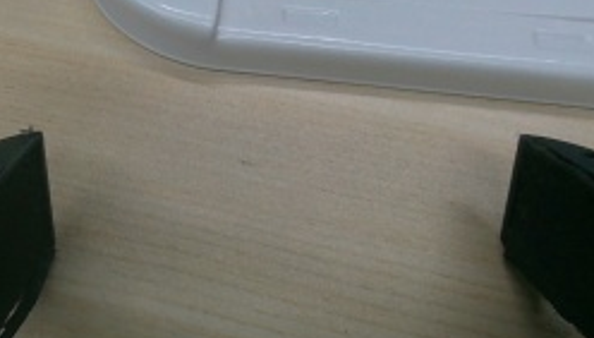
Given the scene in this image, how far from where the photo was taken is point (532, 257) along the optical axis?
89mm

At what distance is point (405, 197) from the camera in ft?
0.358

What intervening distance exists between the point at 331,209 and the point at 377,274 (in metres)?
0.015

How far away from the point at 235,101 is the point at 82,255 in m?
0.045

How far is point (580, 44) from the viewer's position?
0.116 m

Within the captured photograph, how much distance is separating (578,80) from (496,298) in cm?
4.9

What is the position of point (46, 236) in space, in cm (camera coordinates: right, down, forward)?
(-4.0, 1.1, 7.9)

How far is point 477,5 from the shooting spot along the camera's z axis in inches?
4.70

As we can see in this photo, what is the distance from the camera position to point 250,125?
0.364ft

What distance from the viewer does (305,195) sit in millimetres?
106

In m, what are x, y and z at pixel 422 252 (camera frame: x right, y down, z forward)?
(0.024, 0.016, 0.105)

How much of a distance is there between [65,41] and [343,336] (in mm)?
87

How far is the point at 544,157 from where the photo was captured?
0.279ft

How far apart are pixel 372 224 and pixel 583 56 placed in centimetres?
5.7

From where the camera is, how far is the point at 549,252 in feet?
0.284

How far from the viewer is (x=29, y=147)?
2.85 inches

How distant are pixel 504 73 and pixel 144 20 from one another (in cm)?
7.7

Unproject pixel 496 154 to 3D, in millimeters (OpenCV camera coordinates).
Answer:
(41, -3, 116)
